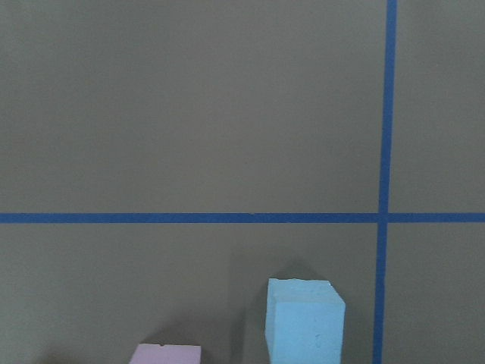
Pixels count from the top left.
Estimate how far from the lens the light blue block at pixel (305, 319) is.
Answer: That's 11.5 in.
